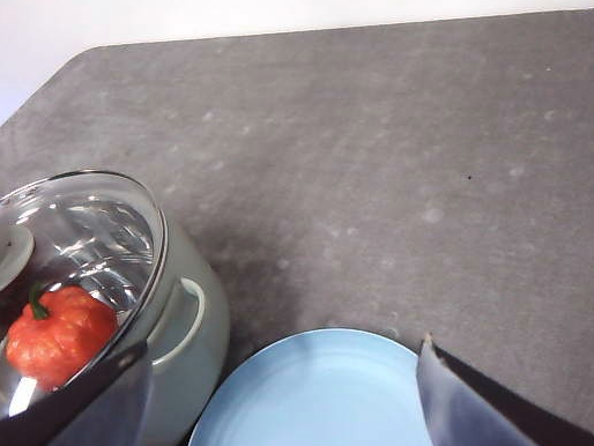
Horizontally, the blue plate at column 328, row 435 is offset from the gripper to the right.
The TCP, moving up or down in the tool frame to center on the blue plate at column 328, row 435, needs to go 7.4 in down.
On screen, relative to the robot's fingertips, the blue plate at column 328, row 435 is lower.
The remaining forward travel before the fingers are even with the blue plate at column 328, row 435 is 7.5 in.
